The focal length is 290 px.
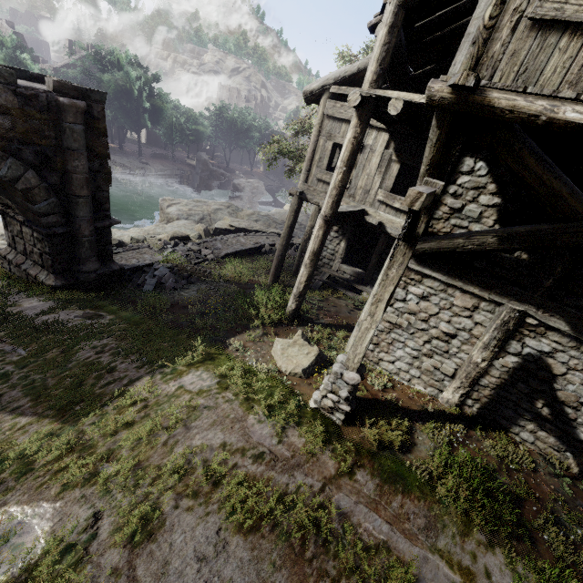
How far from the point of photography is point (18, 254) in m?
9.66

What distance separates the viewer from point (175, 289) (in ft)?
36.3

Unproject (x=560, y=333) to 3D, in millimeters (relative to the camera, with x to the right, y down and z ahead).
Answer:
(5133, 808, 5559)

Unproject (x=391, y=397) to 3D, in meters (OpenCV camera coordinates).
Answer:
(2.38, 2.53, 6.95)

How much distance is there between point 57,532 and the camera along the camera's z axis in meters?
3.50

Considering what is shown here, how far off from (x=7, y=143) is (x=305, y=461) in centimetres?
965

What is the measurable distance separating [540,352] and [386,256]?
6705 millimetres

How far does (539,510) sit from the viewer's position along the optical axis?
506 cm

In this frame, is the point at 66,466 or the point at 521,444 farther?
the point at 521,444

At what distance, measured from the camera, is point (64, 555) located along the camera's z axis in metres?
3.33

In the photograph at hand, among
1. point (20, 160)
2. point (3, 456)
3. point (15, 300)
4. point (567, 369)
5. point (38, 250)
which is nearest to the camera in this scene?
point (3, 456)

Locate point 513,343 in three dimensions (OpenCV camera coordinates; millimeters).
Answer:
(4578, 1081, 6016)

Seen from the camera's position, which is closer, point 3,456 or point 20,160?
point 3,456

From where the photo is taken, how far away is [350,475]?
4805 mm

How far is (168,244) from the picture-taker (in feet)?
52.5

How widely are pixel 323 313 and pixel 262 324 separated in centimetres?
265

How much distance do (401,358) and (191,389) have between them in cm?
505

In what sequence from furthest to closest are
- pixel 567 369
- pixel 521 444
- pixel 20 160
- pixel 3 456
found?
pixel 20 160, pixel 521 444, pixel 567 369, pixel 3 456

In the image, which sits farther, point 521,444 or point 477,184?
point 521,444

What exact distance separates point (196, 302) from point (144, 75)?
4517 centimetres

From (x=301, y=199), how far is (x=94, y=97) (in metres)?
6.77

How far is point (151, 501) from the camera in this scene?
3.98m

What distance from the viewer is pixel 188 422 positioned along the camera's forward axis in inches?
204
